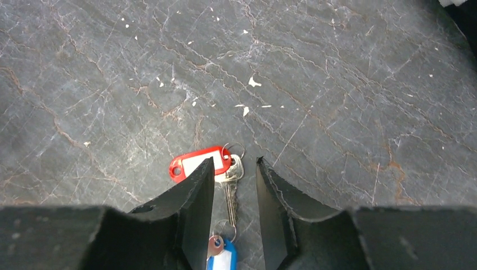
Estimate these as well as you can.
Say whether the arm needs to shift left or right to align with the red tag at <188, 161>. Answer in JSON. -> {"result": "left"}
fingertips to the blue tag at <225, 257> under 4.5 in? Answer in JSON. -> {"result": true}
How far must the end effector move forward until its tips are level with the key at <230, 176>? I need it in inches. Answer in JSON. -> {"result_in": 0.5}
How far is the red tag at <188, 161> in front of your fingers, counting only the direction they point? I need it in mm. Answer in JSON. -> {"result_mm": 21}
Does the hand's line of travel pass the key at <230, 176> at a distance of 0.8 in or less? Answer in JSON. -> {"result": false}
